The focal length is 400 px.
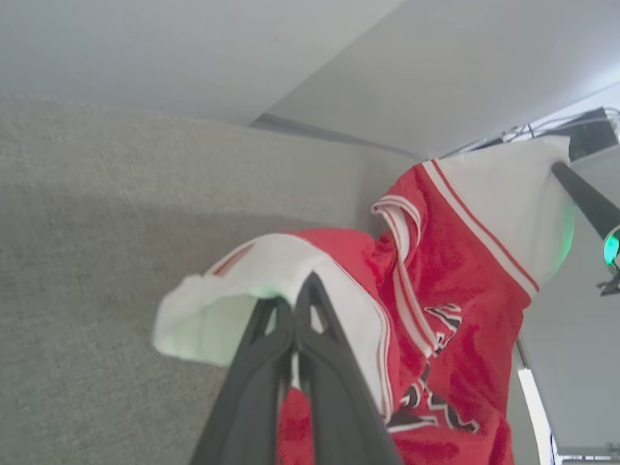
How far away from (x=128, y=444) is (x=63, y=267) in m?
0.08

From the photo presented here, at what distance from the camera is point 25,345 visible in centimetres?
15.3

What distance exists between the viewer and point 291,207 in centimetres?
31.0

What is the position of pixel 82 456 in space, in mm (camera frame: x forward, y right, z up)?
(156, -91, -90)

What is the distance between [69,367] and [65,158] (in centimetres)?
10.0

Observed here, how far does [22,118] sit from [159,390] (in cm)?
14.7

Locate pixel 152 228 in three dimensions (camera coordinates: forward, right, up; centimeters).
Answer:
(21.4, -8.6, 0.2)

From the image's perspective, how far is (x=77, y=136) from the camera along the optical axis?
0.20m

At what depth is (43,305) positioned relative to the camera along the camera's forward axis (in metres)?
0.16

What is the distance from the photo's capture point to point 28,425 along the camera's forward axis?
0.15 metres

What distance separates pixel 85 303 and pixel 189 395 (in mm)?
67

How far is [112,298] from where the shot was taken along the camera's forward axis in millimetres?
185

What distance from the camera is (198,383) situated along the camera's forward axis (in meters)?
0.20

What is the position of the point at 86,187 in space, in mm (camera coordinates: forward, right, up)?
(194, -112, 22)

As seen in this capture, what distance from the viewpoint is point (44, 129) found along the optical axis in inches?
7.42

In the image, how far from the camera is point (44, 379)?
0.15m

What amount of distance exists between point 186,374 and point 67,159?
123mm

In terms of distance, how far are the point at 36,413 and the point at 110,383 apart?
0.03 metres
